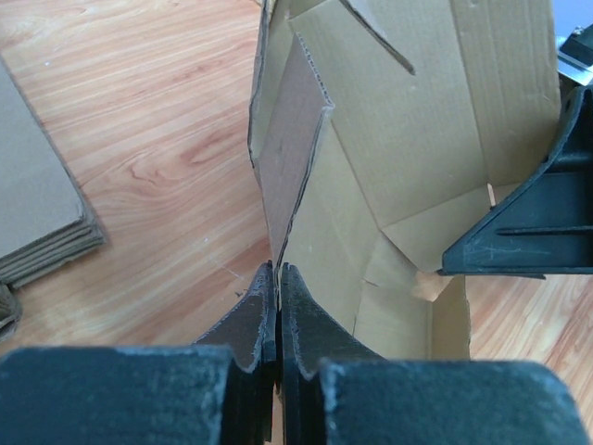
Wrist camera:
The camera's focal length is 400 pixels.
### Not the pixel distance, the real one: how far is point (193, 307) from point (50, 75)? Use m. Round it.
0.23 metres.

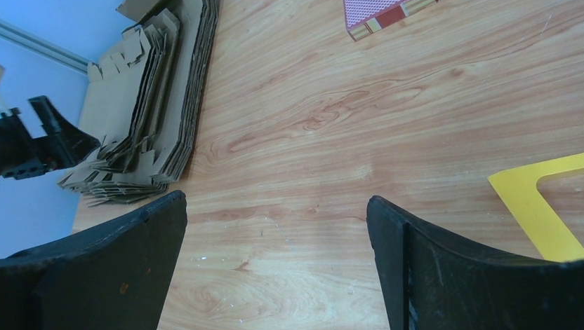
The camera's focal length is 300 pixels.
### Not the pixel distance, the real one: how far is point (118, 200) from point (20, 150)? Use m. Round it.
0.14 metres.

